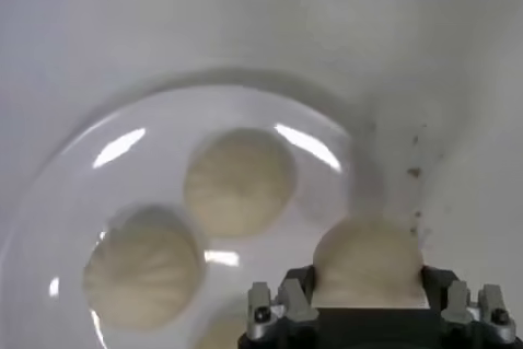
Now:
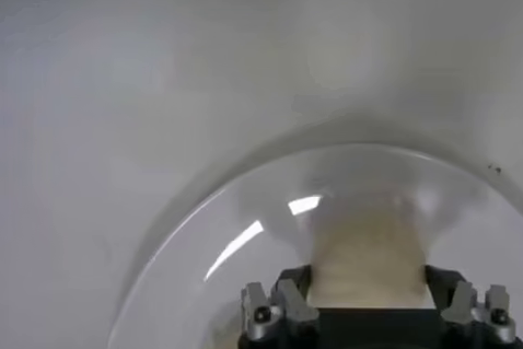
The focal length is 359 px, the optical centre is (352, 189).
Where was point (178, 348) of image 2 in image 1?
[71, 245]
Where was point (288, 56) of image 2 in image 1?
[197, 41]
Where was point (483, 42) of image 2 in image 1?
[353, 58]
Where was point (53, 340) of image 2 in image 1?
out of view
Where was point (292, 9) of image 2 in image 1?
[207, 5]
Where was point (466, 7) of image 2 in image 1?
[345, 29]
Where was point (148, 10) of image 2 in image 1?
out of view
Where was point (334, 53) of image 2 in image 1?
[234, 45]
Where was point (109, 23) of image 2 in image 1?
out of view
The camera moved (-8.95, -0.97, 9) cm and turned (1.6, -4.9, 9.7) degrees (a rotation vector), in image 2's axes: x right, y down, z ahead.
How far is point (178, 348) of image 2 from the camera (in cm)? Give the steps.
Match in image 1: (71, 245)
Lens distortion: small
Corrected for the turn = (71, 245) rotated by (-1.6, 4.9, -9.7) degrees = (129, 293)
Parallax in y = 293 − 348 = -55 px
Pixels from centre = 293 − 189 = 104 px
Depth = (focal length × move down − pixels from centre × move ahead) ÷ parallax = (359 × (-0.97) − 104 × 9) ÷ (-55) = (-348.23 − 936) ÷ (-55) = -1284.23 ÷ (-55) = 23.3 cm
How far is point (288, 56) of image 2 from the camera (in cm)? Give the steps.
Match in image 1: (197, 41)
Lens distortion: small
Corrected for the turn = (197, 41) rotated by (-1.6, 4.9, -9.7) degrees = (213, 82)
Parallax in x = 213 − 288 = -75 px
Pixels from centre = 213 − 352 = -139 px
Depth = (focal length × move right − pixels from centre × move ahead) ÷ parallax = (359 × (-8.95) − (-139) × 9) ÷ (-75) = (-3213.05 − (-1251)) ÷ (-75) = -1962.05 ÷ (-75) = 26.2 cm
